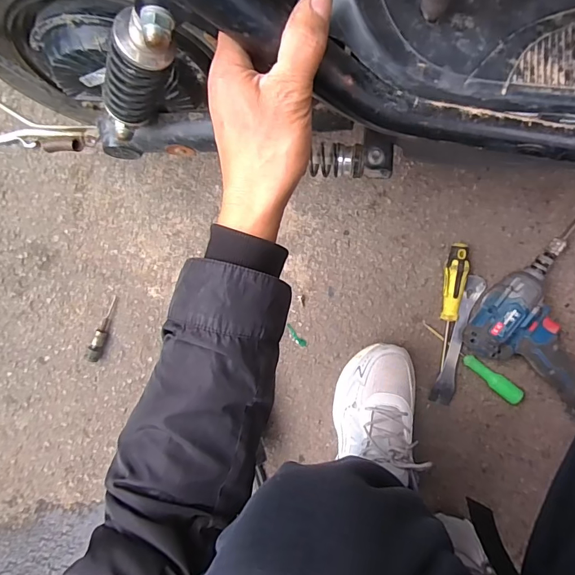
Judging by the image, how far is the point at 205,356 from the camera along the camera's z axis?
0.877 ft

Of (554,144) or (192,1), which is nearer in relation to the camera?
(192,1)

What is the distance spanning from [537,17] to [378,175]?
0.173m

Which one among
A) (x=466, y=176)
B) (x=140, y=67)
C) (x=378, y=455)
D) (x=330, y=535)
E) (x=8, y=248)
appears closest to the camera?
(x=330, y=535)

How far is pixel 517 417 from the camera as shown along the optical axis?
60.5 cm

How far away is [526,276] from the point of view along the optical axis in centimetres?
54.6

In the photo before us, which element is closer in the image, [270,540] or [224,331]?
[270,540]

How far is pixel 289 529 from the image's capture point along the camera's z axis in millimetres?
185

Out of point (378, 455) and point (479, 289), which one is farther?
point (479, 289)

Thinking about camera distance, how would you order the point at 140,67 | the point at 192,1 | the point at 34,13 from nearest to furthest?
the point at 192,1 → the point at 140,67 → the point at 34,13

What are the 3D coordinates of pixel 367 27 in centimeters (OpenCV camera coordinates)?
(5.2, -16.9, 26.7)

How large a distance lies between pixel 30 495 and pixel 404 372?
65.4 centimetres

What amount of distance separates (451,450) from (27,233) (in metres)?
0.755

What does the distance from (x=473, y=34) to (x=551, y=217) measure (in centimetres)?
38.8

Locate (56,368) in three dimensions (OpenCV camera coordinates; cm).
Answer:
(-38.2, 13.4, 67.7)

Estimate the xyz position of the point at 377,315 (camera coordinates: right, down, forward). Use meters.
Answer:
(0.138, 0.044, 0.620)

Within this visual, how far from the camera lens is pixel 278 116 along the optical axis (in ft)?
0.822

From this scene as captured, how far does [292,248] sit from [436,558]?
0.479m

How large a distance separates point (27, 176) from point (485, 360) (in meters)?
0.771

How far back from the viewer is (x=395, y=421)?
21.51 inches

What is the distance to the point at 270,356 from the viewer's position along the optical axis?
0.964ft

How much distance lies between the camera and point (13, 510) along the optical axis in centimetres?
69.4

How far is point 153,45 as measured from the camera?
25.7cm
